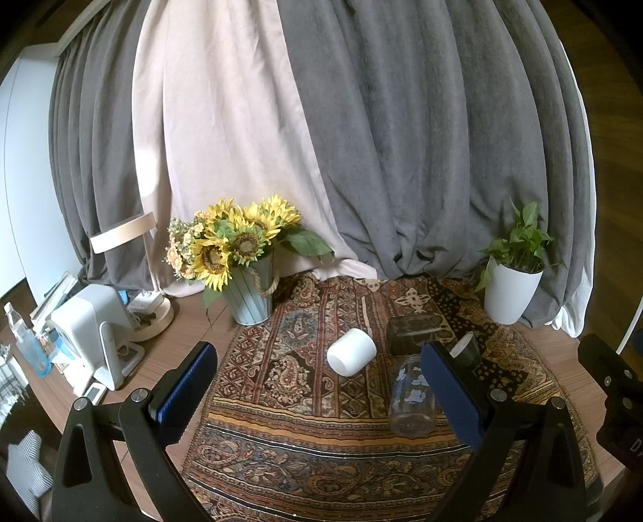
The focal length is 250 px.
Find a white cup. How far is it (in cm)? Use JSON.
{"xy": [351, 357], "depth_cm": 38.4}
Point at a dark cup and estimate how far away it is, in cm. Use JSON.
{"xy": [466, 348], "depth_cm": 34.9}
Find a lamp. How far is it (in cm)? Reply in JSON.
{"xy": [150, 309], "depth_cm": 54.0}
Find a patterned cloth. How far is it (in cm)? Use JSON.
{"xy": [305, 437], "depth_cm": 30.0}
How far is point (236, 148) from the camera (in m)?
0.497
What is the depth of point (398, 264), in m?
0.602
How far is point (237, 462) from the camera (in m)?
0.258
